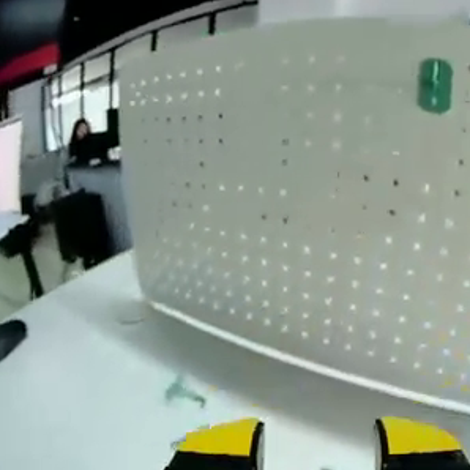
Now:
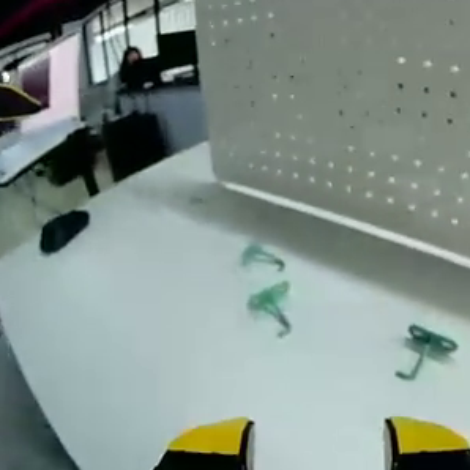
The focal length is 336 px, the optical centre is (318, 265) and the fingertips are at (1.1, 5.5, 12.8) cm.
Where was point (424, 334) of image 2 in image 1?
out of view
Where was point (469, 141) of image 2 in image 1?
[396, 266]
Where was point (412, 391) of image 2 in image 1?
out of view
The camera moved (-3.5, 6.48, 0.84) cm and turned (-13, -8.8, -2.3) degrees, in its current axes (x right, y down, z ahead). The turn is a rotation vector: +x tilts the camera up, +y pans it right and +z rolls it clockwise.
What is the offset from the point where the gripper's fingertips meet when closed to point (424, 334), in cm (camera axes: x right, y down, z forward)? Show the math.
Same point in image 1: out of view, so can't triangulate
Estimated depth ≈ 25.7 cm
Right of the camera ≈ 8.5 cm
Down from the camera ≈ 5.6 cm
Offset = (right, down, depth) - fingertips = (8.5, 5.6, 25.7) - (1.1, 5.5, 12.8) = (7.4, 0.1, 12.9) cm
Between the fingers? no
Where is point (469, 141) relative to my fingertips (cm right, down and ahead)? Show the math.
Same point in image 1: (396, 266)
Lens distortion: too large to triangulate
Estimated depth ≈ 27.3 cm
Right of the camera ≈ 14.0 cm
Down from the camera ≈ -11.5 cm
Offset = (right, down, depth) - fingertips = (14.0, -11.5, 27.3) - (1.1, 5.5, 12.8) = (12.9, -17.0, 14.5) cm
Between the fingers? no
